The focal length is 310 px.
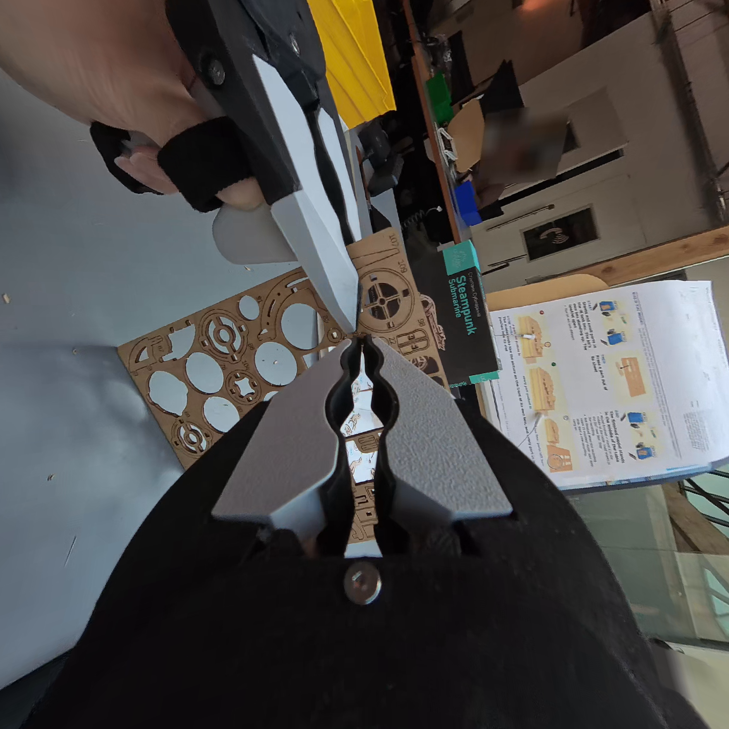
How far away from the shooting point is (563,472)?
485 millimetres

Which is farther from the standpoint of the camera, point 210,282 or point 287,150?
point 210,282

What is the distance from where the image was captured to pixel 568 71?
397.5 cm

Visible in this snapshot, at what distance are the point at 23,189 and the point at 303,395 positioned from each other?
8.22 inches

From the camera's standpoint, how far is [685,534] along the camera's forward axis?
3319 mm

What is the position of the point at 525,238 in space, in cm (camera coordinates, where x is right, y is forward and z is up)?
(222.3, 428.5, 173.3)

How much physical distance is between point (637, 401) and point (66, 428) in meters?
0.651

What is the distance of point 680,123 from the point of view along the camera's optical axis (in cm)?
345.8

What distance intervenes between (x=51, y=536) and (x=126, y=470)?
0.131ft

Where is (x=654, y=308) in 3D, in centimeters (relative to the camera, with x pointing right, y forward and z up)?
(45.3, 48.3, 8.7)

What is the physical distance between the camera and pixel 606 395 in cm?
48.1

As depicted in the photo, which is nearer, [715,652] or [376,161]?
[376,161]

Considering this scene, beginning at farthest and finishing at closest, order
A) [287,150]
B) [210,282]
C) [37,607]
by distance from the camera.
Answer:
1. [210,282]
2. [37,607]
3. [287,150]

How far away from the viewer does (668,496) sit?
11.240ft

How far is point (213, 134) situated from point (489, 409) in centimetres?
48.8

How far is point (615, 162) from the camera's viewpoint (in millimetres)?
3769

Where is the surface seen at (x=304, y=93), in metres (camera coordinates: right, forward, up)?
(-0.026, 0.136, 0.118)

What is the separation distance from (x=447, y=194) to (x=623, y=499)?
3945 millimetres

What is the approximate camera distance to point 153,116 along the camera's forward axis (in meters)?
0.115

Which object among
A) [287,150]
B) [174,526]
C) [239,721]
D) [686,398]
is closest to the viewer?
[239,721]

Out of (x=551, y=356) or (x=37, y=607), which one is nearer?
(x=37, y=607)

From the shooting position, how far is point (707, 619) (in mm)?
3212

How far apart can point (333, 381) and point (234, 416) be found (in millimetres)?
120
